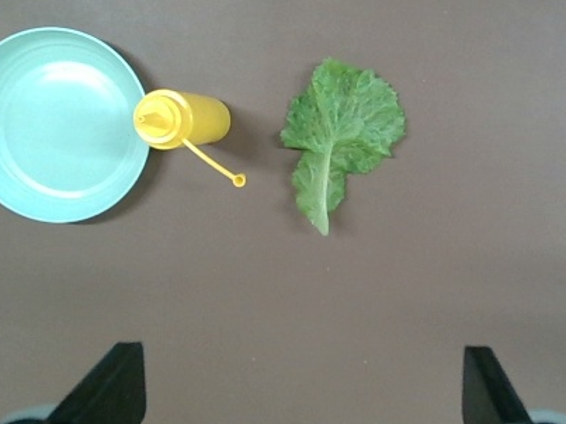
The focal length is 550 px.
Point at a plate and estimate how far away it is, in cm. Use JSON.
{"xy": [52, 145], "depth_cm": 56.9}
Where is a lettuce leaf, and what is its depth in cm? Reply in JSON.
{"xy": [346, 122], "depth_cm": 55.0}
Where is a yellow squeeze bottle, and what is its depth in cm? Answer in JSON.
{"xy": [170, 120], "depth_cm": 41.8}
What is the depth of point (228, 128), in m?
0.557
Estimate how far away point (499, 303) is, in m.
0.583
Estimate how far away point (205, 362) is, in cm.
59.4
